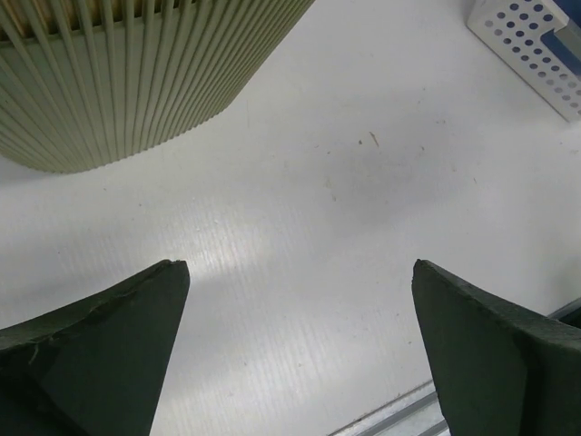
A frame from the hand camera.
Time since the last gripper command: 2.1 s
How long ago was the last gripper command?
The last gripper command was 2.1 s ago.

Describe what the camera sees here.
The camera looks down at a pale, smooth surface with a few small specks and scuffs on it. A large olive-green container is at the top left, and part of a white item is in the top right corner. Two dark gripper fingers come in from the bottom corners.

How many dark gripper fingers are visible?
Two fingers

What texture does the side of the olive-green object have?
It is covered in raised ridges running side by side.

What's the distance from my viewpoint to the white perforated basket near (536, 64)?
About 0.426 metres from the camera.

